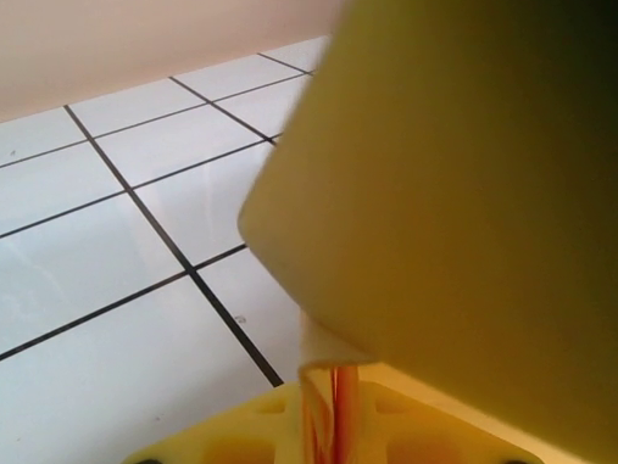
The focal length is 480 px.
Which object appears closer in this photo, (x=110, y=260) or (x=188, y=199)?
(x=110, y=260)

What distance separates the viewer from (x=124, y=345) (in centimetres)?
19.6

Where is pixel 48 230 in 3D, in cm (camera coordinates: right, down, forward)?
(-14.5, -0.1, 27.2)

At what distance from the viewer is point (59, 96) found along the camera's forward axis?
18.20 inches

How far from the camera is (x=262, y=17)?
54.1 cm

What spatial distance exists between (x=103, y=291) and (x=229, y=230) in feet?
0.221

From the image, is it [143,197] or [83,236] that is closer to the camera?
[83,236]

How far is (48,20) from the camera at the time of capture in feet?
1.433

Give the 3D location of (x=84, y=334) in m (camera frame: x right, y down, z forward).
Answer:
(-0.093, 0.043, 0.203)

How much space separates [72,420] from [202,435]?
0.125 metres

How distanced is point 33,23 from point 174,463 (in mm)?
484

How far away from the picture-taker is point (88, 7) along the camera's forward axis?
17.70 inches

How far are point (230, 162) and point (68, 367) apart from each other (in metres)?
0.166

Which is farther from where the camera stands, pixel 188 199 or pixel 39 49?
pixel 39 49

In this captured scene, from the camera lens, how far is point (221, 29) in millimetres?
521

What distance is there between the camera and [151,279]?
0.748 feet

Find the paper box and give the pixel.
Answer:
(511, 182)

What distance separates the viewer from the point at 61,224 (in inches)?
10.85
